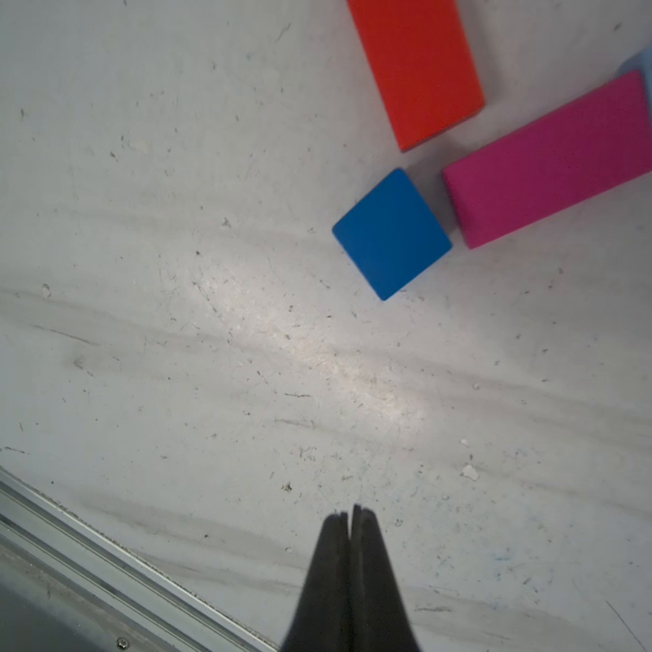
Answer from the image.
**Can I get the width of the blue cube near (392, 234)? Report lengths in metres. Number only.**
0.030

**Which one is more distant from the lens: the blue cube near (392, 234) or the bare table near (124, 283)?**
bare table

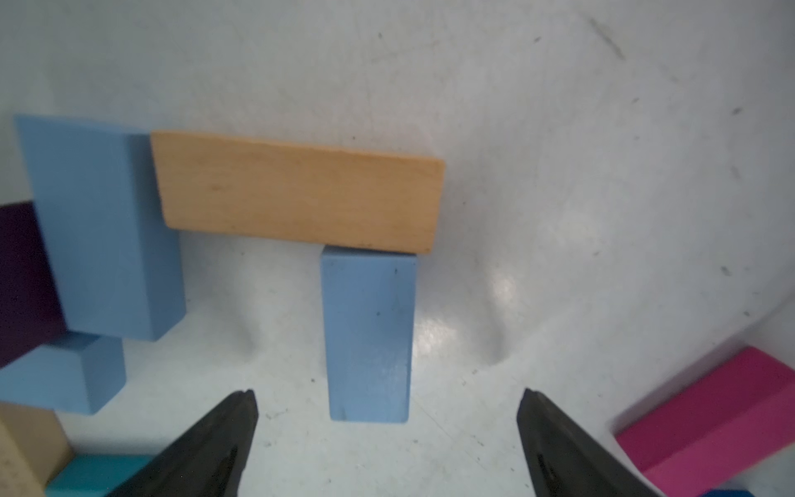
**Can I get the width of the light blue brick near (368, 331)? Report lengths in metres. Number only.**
0.027

